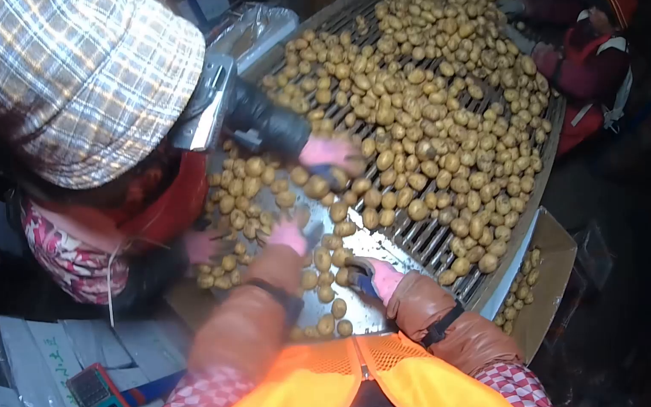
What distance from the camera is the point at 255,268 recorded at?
1.573 feet

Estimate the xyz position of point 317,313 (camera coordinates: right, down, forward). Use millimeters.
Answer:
(-15, 274, 616)

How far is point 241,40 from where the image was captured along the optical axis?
948 millimetres

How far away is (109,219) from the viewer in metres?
0.29

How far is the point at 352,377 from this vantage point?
0.26 metres

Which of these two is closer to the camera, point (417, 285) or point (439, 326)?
point (439, 326)

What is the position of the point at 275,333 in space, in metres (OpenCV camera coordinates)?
(-0.080, 0.224, 0.404)

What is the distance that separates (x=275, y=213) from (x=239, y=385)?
0.47 metres

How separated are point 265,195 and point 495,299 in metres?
0.70

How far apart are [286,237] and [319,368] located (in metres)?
0.33

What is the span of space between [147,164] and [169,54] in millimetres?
214

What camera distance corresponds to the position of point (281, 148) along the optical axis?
58.7cm

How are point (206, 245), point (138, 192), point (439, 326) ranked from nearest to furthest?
point (138, 192)
point (439, 326)
point (206, 245)

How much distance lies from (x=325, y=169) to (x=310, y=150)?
56 mm

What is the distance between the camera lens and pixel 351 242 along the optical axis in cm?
65.6

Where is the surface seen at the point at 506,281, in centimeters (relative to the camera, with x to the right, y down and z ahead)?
(48.7, 21.7, 55.8)

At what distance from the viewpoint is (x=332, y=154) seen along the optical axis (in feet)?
2.03

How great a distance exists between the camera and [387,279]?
18.50 inches

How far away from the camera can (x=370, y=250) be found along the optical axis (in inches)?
25.37

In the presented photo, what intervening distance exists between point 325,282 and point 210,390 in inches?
16.38

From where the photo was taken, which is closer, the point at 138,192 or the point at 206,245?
the point at 138,192

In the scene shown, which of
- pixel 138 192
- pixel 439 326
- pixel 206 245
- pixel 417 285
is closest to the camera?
pixel 138 192
